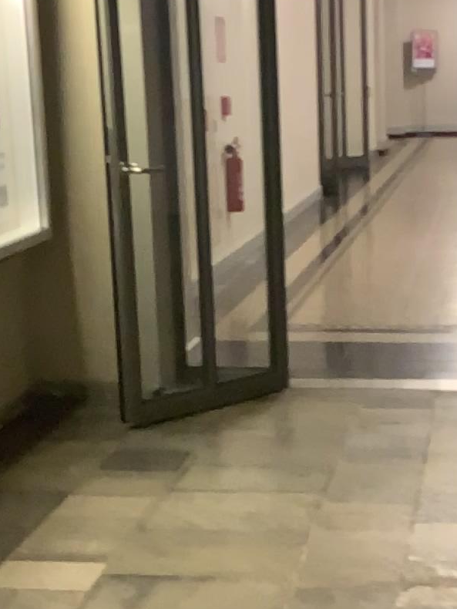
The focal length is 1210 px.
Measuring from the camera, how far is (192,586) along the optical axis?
3.52 meters

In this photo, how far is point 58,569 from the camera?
371cm

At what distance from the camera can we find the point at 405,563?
141 inches

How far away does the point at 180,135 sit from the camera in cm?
502

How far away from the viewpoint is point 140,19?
4654 millimetres

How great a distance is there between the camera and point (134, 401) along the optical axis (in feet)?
16.5

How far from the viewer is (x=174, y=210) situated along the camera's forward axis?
502cm
